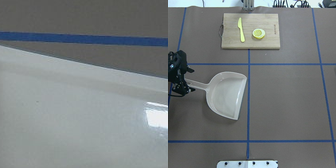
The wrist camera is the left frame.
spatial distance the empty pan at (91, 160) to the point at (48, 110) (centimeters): 5.4
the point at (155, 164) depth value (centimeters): 28.3
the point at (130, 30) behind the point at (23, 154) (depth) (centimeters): 8.1
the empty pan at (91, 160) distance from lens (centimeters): 28.2
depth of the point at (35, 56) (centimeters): 31.9
